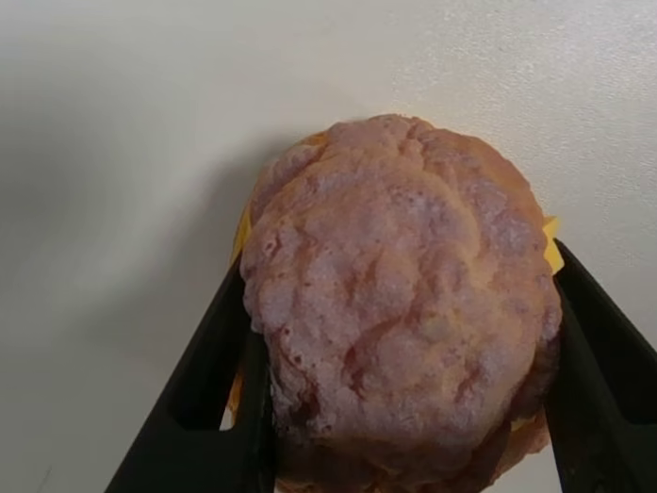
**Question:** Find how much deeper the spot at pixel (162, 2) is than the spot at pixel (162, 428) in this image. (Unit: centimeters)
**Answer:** 4.2 cm

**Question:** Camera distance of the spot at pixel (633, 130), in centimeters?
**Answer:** 13.2 cm

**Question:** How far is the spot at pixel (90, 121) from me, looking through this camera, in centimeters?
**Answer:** 13.5 cm

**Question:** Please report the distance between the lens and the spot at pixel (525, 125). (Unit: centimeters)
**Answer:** 13.2 cm

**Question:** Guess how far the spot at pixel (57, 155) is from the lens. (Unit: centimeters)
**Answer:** 13.7 cm

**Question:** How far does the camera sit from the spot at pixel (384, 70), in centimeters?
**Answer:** 13.1 cm

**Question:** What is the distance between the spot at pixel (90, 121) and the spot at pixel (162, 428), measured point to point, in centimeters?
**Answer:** 7.7 cm

